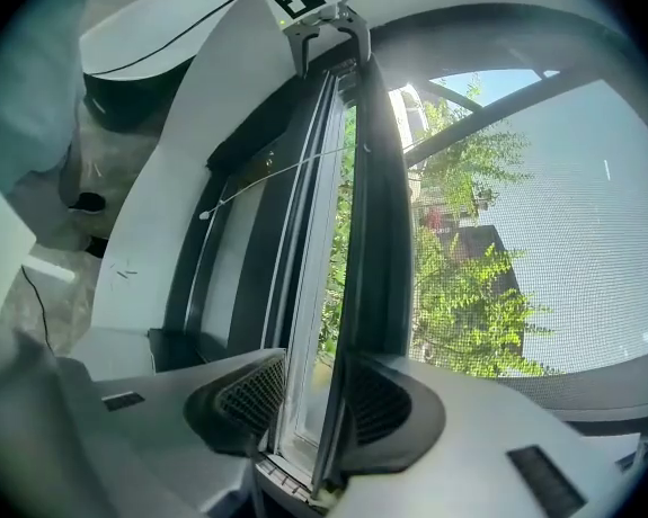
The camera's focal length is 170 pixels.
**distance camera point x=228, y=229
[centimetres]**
57.0 centimetres.

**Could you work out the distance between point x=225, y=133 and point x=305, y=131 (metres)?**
0.522 metres.

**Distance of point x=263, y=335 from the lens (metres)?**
0.142 metres.

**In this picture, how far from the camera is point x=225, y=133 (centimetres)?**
48.7 centimetres.

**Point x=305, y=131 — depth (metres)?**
0.199 metres.

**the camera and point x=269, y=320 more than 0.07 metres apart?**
Yep.

